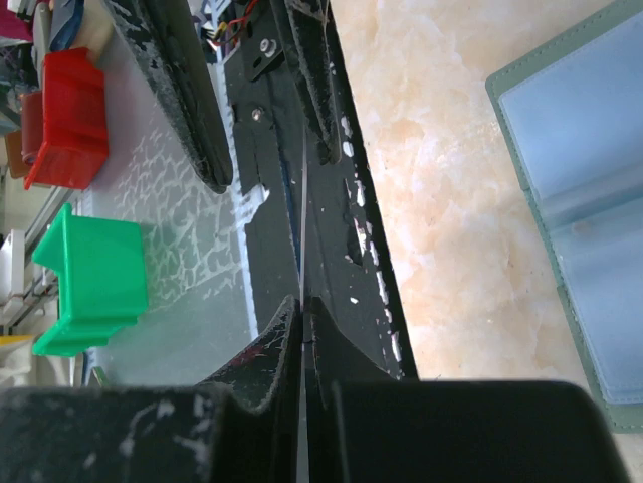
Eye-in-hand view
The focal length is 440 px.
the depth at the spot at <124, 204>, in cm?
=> 53.0 cm
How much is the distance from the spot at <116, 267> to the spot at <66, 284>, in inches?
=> 2.0 in
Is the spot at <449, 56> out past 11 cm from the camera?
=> Yes
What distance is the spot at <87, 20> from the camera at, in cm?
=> 58.1 cm
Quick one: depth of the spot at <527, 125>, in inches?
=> 7.7 in
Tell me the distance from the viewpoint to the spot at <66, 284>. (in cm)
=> 40.1 cm
